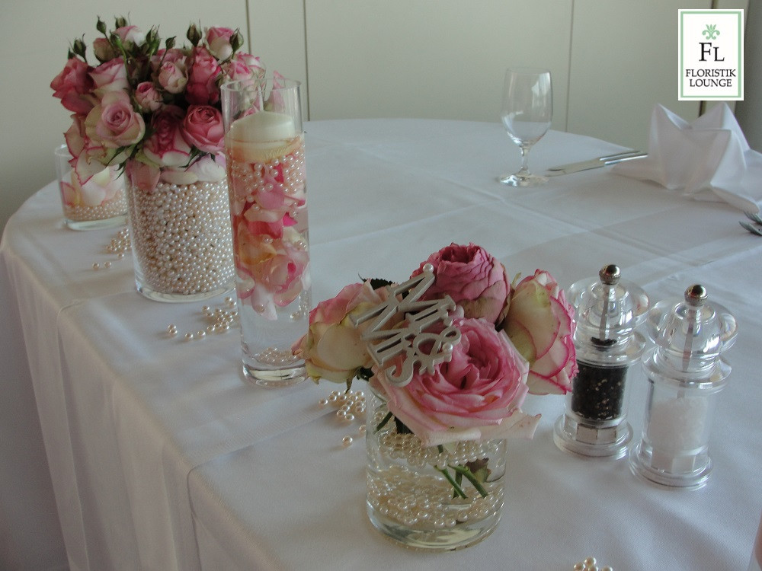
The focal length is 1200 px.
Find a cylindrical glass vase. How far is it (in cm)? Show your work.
Position in the image: (267, 224)
Edge pixels: (260, 81), (276, 384)
Apparent size = √((276 - 260)² + (384 - 81)²) = 303 px
Physical size ≈ 22.9 cm
Distance from the camera = focal length · physical size / apparent size = 1200 · 22.9 / 303 = 90.7 cm
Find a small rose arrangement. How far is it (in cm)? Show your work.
Position in the image: (475, 365)
Edge pixels: (294, 349), (573, 346)
Apparent size = √((573 - 294)² + (349 - 346)²) = 279 px
Physical size ≈ 16.4 cm
Distance from the camera = focal length · physical size / apparent size = 1200 · 16.4 / 279 = 70.5 cm
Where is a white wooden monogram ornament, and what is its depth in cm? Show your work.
Position in the image: (410, 329)
Edge pixels: (390, 382), (433, 266)
Apparent size = √((433 - 390)² + (382 - 266)²) = 124 px
Physical size ≈ 7.1 cm
Distance from the camera = focal length · physical size / apparent size = 1200 · 7.1 / 124 = 68.7 cm
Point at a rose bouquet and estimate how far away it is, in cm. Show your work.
Position in the image: (443, 383)
Edge pixels: (415, 545), (468, 246)
Apparent size = √((468 - 415)² + (545 - 246)²) = 304 px
Physical size ≈ 18.0 cm
Distance from the camera = focal length · physical size / apparent size = 1200 · 18.0 / 304 = 71.1 cm
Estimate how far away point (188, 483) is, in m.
0.83
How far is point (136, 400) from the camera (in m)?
0.93
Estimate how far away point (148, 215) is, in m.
1.07
